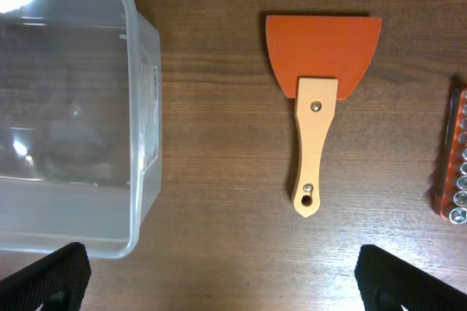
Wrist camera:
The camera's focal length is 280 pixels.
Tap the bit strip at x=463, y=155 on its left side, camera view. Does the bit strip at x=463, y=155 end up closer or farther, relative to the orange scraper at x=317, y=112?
farther

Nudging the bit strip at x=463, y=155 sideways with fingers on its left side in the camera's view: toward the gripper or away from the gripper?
away from the gripper

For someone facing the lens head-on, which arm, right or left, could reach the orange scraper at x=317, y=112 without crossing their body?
left

